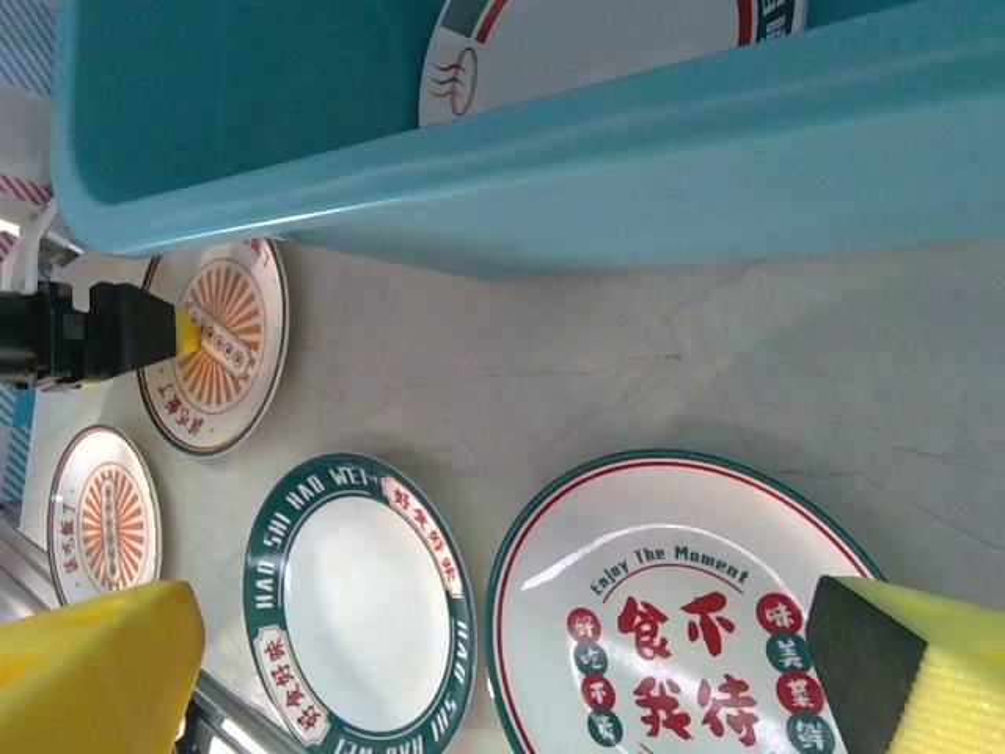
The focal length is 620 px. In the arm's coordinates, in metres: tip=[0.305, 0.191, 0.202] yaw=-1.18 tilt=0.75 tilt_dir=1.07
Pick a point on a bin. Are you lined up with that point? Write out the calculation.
Bin: pixel (217, 121)
Where the gripper would land if lowered vertically: (731, 504)
Offset right in the image ~ -0.159 m
Offset up in the image ~ 0.151 m
Image right, in the arm's axes = (cos(yaw), sin(yaw)) = (cos(-1.18), sin(-1.18)) = (0.381, -0.925)
Image up, in the arm's axes = (-sin(yaw), cos(yaw)) = (0.925, 0.381)
Move = offset right * image right + offset up * image up = -0.159 * (0.381, -0.925) + 0.151 * (0.925, 0.381) = (0.079, 0.205) m
Target = tip + move = (0.305, 0.191) + (0.079, 0.205) = (0.384, 0.396) m
Distance to move = sqrt(0.079**2 + 0.205**2) = 0.220 m
Lined up (within 0.02 m)? 0.220 >= 0.02, so no
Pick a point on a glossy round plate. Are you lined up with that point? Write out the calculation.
Glossy round plate: pixel (208, 396)
Where the gripper would land if lowered vertically: (731, 504)
Offset right in the image ~ -0.365 m
Offset up in the image ~ 0.063 m
Image right, in the arm's axes = (cos(yaw), sin(yaw)) = (cos(-1.18), sin(-1.18)) = (0.381, -0.925)
Image up, in the arm's axes = (-sin(yaw), cos(yaw)) = (0.925, 0.381)
Move = offset right * image right + offset up * image up = -0.365 * (0.381, -0.925) + 0.063 * (0.925, 0.381) = (-0.081, 0.362) m
Target = tip + move = (0.305, 0.191) + (-0.081, 0.362) = (0.224, 0.553) m
Distance to move = sqrt((-0.081)**2 + 0.362**2) = 0.371 m
Lined up (within 0.02 m)? 0.371 >= 0.02, so no
